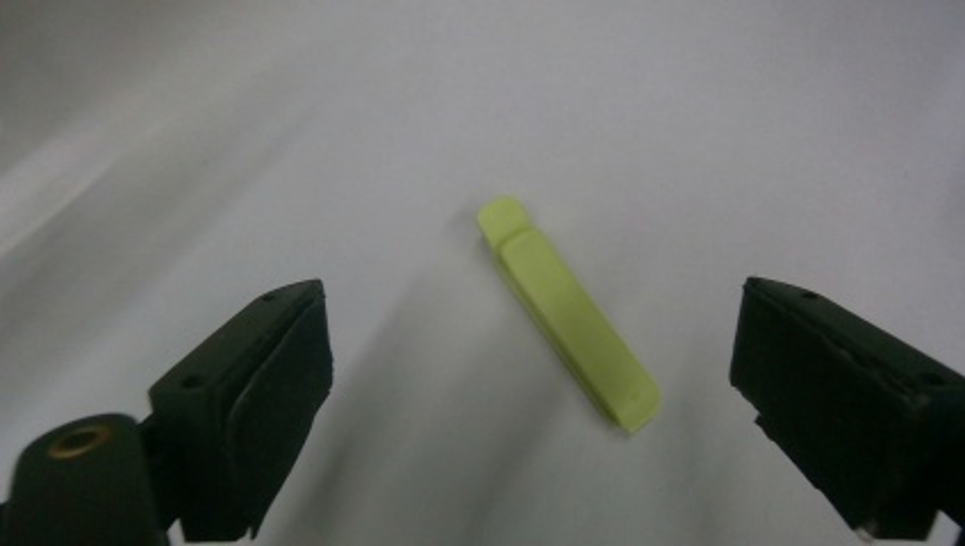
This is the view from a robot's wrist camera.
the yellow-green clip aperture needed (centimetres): 1.5
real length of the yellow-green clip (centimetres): 6.9
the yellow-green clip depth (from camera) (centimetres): 12.5
